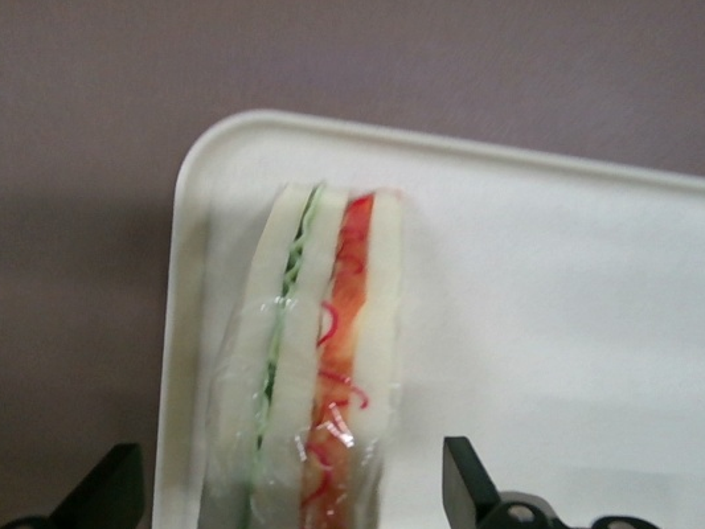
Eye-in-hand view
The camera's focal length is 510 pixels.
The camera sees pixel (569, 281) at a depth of 8.4 inches.
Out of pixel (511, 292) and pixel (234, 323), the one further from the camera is pixel (511, 292).
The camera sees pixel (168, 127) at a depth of 8.2 inches.
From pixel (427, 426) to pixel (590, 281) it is 3.7 inches.
